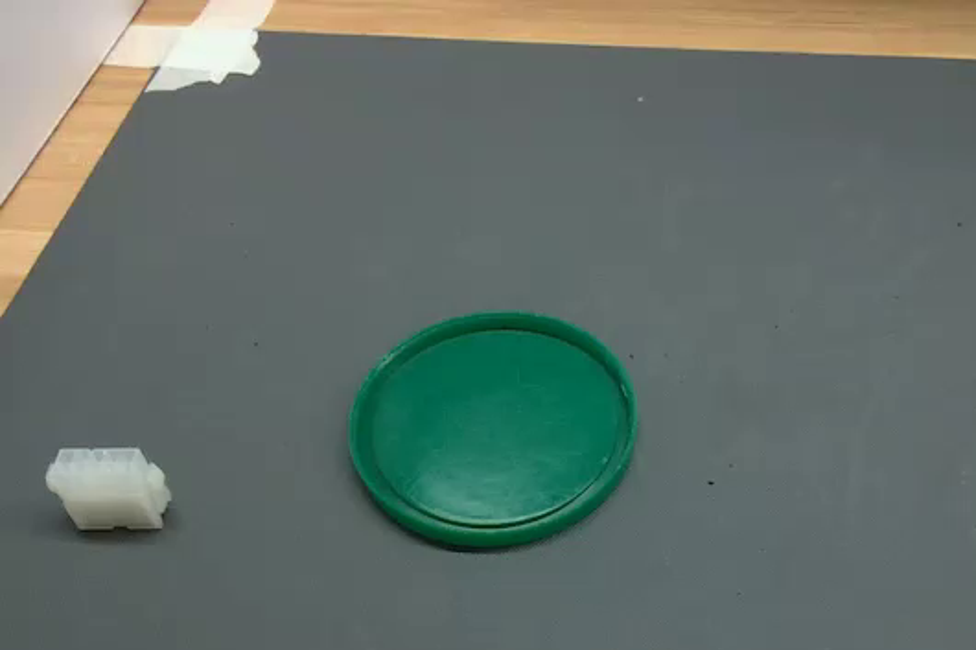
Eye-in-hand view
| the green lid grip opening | 8.5 centimetres |
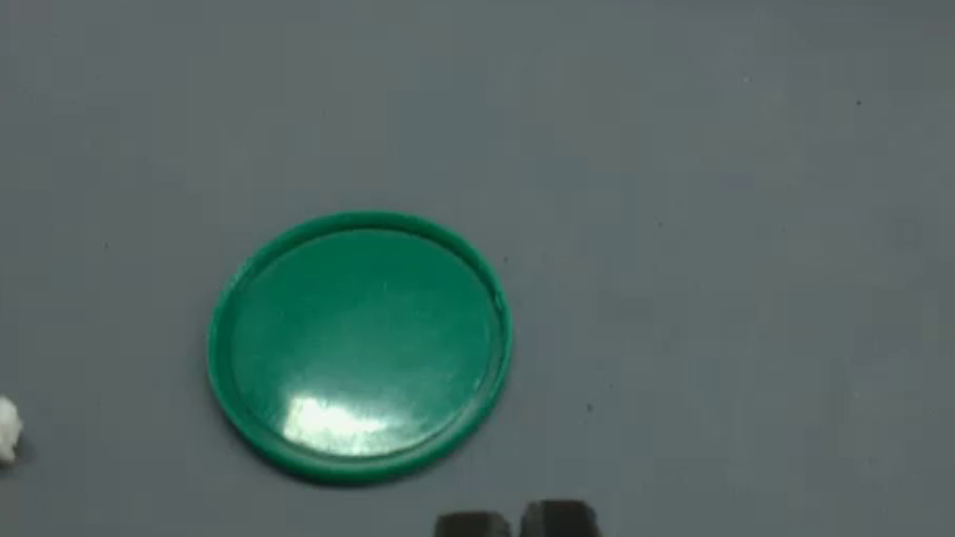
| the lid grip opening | 8.5 centimetres |
